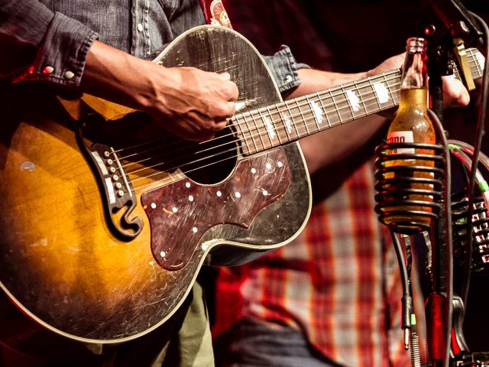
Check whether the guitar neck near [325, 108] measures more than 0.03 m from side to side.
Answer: Yes.
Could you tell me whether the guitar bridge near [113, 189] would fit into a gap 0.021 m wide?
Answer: No.
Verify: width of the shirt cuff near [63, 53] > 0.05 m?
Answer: Yes.
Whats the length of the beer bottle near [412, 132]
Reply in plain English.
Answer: Estimated 0.24 m.
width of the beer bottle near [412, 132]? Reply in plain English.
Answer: About 0.06 m across.
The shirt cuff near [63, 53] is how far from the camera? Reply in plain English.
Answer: Roughly 1.23 m.
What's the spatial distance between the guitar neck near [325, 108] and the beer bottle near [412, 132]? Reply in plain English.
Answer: I get 0.39 m.
